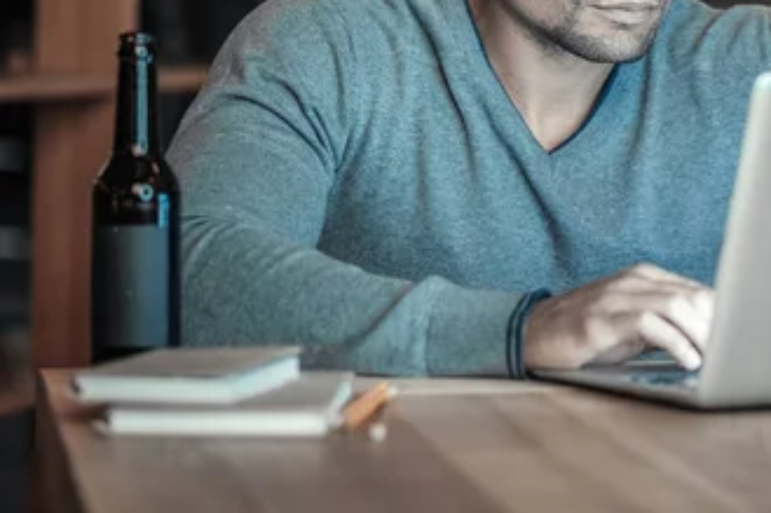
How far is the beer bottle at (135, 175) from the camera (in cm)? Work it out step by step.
Endpoints: (135, 32), (135, 352)
Actual span ≈ 22.9 cm
Span in pixels = 352 - 32 = 320 px
Focal length ≈ 3920 px
Distance from the camera = focal length · actual span / span in pixels = 3920 · 22.9 / 320 = 280.5 cm
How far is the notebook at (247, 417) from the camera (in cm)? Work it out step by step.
Endpoints: (108, 408), (343, 406)
Actual span ≈ 15.5 cm
Span in pixels = √((343 - 108)² + (408 - 406)²) = 235 px
Distance from the camera = focal length · actual span / span in pixels = 3920 · 15.5 / 235 = 258.6 cm
